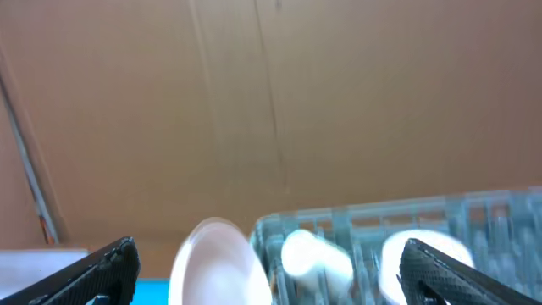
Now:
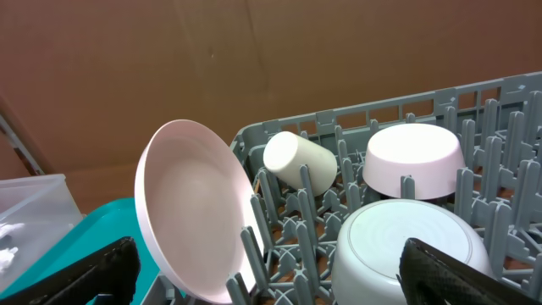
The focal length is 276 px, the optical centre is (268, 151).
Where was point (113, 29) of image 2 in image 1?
[155, 121]
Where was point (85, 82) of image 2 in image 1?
[121, 162]
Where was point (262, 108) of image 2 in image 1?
[280, 200]
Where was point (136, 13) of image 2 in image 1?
[178, 111]
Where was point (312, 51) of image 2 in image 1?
[329, 153]
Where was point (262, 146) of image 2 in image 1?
[280, 242]
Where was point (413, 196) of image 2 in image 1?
out of view
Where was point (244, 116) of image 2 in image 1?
[262, 206]
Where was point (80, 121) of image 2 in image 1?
[107, 196]
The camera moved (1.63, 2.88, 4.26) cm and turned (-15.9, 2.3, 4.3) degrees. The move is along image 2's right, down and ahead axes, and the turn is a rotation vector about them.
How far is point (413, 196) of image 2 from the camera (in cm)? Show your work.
Match in image 1: out of view, so can't triangulate
Estimated depth ~ 29.8 cm
